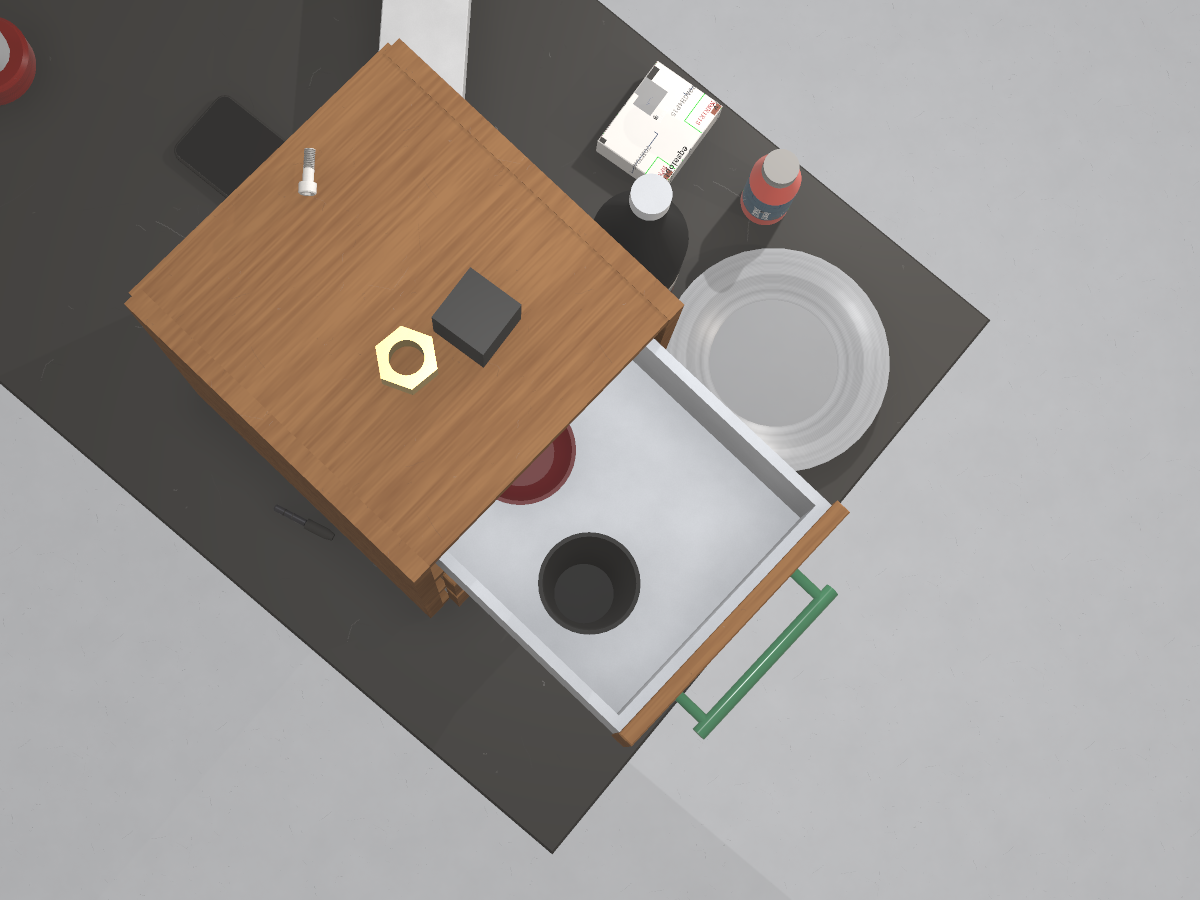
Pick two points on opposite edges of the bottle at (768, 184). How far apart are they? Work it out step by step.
Physical size: about 4.2 cm
Opposite edges: (749, 175), (793, 197)
Apparent size = sqrt((793 - 749)^2 + (197 - 175)^2) = 49 px
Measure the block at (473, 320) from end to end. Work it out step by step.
Physical size: about 4.9 cm
Opposite edges: (454, 346), (498, 288)
Apparent size = sqrt((498 - 454)^2 + (346 - 288)^2) = 73 px
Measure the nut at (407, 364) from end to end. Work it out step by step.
Physical size: about 4.7 cm
Opposite edges: (401, 326), (412, 394)
Apparent size = sqrt((412 - 401)^2 + (394 - 326)^2) = 69 px
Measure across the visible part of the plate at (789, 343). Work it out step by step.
Physical size: about 19.1 cm
Opposite edges: (709, 268), (872, 420)
Apparent size = sqrt((872 - 709)^2 + (420 - 268)^2) = 223 px
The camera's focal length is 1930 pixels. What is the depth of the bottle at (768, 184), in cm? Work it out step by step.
Depth = focal length * physical size / apparent size = 1930 * 4.2 / 49 = 165.4 cm
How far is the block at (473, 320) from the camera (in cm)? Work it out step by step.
Depth = focal length * physical size / apparent size = 1930 * 4.9 / 73 = 129.5 cm
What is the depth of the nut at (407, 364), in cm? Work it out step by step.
Depth = focal length * physical size / apparent size = 1930 * 4.7 / 69 = 131.5 cm
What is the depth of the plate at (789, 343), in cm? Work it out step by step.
Depth = focal length * physical size / apparent size = 1930 * 19.1 / 223 = 165.3 cm
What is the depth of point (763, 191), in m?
1.616
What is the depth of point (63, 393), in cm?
163.7
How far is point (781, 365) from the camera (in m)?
1.669
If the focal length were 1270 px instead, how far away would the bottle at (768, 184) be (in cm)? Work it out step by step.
Depth = focal length * physical size / apparent size = 1270 * 4.2 / 49 = 108.9 cm
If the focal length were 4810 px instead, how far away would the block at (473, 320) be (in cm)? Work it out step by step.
Depth = focal length * physical size / apparent size = 4810 * 4.9 / 73 = 322.9 cm
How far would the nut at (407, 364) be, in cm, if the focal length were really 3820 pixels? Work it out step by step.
Depth = focal length * physical size / apparent size = 3820 * 4.7 / 69 = 260.2 cm
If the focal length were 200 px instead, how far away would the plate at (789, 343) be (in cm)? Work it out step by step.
Depth = focal length * physical size / apparent size = 200 * 19.1 / 223 = 17.1 cm
